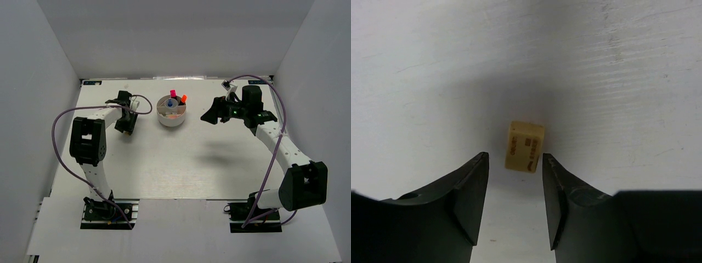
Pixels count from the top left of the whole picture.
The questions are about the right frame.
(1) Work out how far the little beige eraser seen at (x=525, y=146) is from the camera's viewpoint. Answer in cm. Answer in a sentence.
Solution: In camera coordinates, the little beige eraser seen at (x=525, y=146) has a depth of 13.5 centimeters.
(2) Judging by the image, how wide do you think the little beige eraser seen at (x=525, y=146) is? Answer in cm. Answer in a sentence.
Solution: The true width of the little beige eraser seen at (x=525, y=146) is 2.1 centimeters.
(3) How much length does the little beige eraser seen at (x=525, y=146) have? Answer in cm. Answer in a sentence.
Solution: In real life, the little beige eraser seen at (x=525, y=146) is about 3.4 centimeters long.
